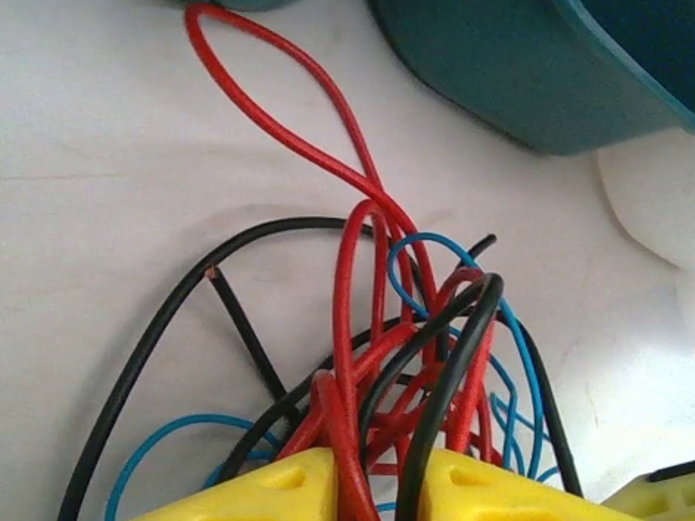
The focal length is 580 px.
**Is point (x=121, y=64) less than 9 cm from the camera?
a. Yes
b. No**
b.

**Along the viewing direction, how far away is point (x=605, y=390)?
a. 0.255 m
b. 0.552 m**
a.

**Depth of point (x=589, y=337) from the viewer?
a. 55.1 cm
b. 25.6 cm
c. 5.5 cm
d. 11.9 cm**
b.

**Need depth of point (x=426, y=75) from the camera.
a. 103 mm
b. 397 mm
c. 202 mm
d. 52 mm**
c.

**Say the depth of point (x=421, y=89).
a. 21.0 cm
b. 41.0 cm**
a.

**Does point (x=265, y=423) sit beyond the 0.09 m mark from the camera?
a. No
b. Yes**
b.

